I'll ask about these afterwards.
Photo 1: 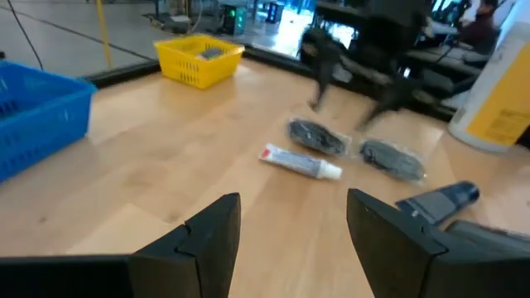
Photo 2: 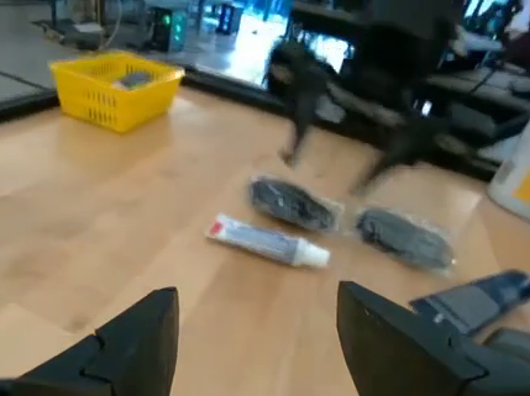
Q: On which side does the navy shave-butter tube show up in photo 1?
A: right
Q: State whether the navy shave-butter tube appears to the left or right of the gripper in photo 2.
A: right
